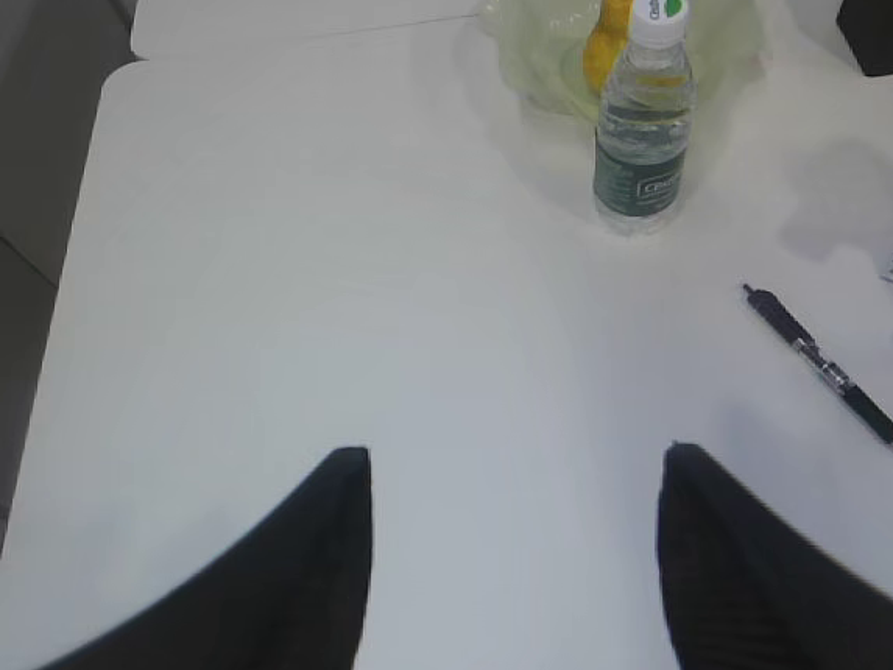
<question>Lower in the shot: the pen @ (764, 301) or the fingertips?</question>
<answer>The fingertips.</answer>
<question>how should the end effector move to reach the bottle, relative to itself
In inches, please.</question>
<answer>3.3 inches to the right, 0.9 inches up and 14.2 inches forward.</answer>
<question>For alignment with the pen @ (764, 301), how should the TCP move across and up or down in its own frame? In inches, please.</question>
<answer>6.7 inches to the right and 4.4 inches down.</answer>
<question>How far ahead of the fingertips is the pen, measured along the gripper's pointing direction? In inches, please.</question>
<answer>14.8 inches.</answer>
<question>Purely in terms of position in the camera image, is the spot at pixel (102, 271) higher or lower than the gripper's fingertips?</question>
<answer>Higher.</answer>
